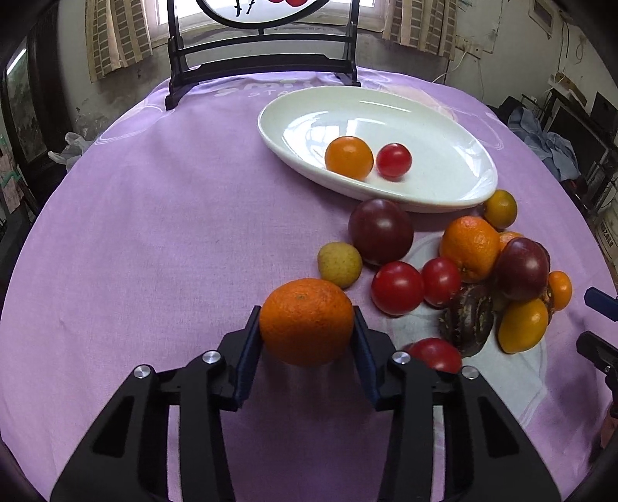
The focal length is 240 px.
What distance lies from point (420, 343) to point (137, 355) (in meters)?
0.157

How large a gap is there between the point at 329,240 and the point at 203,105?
0.305 meters

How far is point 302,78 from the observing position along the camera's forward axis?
0.373 m

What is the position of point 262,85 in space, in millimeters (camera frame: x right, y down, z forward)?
(-78, -302, 342)

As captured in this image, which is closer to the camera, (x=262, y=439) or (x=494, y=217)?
(x=262, y=439)

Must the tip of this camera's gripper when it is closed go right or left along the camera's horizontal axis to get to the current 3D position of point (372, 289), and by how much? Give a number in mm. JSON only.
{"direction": "right", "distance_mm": 36}

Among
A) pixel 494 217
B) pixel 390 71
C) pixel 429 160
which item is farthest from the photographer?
pixel 390 71

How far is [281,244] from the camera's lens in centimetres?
15.4

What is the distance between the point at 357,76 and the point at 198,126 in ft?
1.235

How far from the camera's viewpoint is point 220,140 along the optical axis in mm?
226

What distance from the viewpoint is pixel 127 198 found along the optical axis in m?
0.174

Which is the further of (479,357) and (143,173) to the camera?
(143,173)

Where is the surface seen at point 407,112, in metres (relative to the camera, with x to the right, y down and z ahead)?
(0.141, -0.197, 0.267)

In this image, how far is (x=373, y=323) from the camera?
0.127 meters

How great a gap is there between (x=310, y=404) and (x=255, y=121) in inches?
11.24

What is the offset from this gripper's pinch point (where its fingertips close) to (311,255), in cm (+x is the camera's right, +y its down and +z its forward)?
(0.4, -3.4, 2.0)

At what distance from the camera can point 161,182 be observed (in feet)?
0.610

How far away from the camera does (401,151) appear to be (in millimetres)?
174

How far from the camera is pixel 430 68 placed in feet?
2.473

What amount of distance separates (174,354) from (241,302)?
5.0cm

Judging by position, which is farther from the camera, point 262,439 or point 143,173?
point 143,173

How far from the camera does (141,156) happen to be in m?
0.212

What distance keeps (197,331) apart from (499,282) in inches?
7.04

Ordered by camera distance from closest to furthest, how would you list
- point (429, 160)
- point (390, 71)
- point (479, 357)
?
point (479, 357), point (429, 160), point (390, 71)

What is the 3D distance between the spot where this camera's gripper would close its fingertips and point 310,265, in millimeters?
32

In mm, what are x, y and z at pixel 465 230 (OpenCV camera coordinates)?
(99, -15, 122)

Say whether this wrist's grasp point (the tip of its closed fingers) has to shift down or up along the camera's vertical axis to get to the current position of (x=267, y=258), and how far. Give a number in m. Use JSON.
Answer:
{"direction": "up", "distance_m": 0.032}
